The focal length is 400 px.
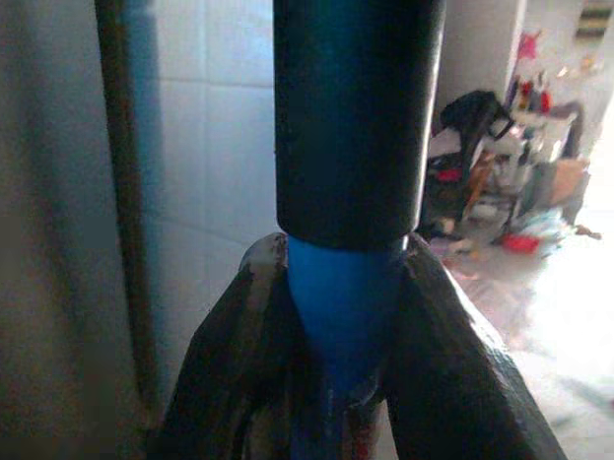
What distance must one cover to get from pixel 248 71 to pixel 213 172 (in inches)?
6.35

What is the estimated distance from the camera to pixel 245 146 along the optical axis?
554 millimetres

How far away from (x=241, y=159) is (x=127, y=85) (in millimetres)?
231

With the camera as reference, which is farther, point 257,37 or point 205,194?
point 205,194

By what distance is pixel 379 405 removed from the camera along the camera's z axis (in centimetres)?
7.7

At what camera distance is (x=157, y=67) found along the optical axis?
0.60 m

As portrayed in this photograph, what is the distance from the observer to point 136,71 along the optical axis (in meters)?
0.63

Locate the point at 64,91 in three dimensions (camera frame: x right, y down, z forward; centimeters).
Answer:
(-31.0, -17.8, 51.0)

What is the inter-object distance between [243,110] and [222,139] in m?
0.06

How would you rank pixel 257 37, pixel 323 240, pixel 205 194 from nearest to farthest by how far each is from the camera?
pixel 323 240
pixel 257 37
pixel 205 194

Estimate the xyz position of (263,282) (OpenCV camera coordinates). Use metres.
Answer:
(-0.007, 0.009, 0.067)

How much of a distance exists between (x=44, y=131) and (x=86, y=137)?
0.174ft

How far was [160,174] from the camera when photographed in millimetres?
671

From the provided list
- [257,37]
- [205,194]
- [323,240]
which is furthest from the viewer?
[205,194]

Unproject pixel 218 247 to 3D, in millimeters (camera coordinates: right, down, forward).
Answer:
(-142, 28, 643)

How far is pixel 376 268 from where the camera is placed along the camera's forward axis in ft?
0.21

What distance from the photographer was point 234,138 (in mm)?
561

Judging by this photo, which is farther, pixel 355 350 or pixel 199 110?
pixel 199 110

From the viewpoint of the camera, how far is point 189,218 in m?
0.66

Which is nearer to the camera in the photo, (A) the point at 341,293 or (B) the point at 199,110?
(A) the point at 341,293

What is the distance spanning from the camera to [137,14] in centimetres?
59.1

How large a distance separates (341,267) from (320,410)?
0.03m

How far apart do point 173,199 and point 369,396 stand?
2.113 ft
